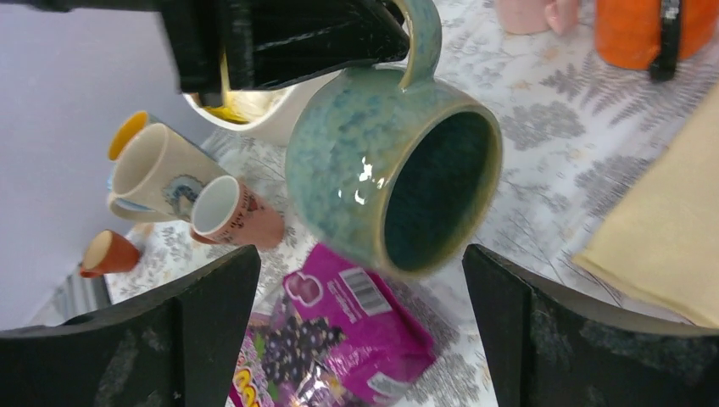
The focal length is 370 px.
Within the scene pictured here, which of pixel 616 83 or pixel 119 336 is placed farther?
pixel 616 83

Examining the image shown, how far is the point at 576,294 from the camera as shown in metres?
0.093

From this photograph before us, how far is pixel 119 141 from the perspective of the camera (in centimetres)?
52.1

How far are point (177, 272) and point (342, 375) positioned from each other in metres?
0.385

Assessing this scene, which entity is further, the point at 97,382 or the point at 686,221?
the point at 686,221

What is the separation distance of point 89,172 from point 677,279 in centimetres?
75.2

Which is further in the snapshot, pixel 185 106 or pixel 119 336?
pixel 185 106

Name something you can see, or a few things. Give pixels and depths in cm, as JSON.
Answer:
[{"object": "mug", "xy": [365, 161], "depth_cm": 14.8}]

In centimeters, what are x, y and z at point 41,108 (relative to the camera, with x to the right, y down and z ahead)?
(-45.9, -14.1, 51.8)

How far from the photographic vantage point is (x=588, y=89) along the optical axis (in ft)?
1.091

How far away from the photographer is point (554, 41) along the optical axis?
1.217 feet

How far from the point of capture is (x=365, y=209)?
149 millimetres

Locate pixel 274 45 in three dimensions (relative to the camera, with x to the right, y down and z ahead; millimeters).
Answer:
(-35, -65, 146)

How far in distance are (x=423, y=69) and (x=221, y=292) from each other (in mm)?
114

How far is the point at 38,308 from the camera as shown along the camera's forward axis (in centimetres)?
65.5

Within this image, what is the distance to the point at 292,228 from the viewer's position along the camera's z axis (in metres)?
0.439

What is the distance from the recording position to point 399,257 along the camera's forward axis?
18.7 centimetres

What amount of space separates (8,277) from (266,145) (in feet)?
1.637
